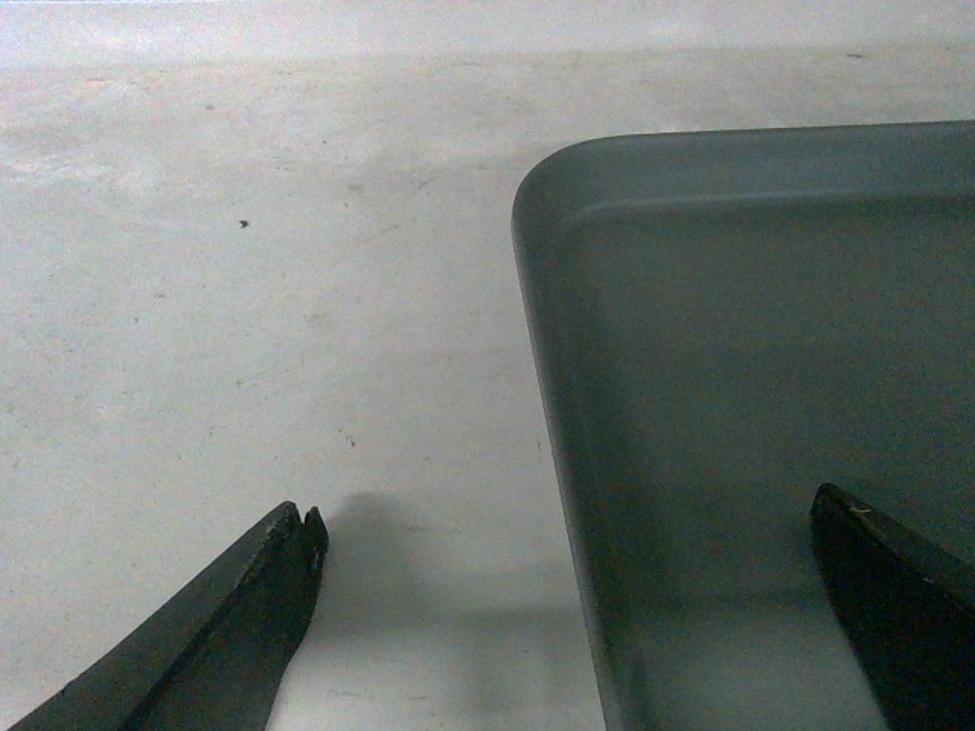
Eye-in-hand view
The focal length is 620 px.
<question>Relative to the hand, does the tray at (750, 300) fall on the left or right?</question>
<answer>Right, as far as I can tell.</answer>
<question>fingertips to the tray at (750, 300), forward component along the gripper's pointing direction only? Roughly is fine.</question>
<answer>6 centimetres in the pointing direction.</answer>
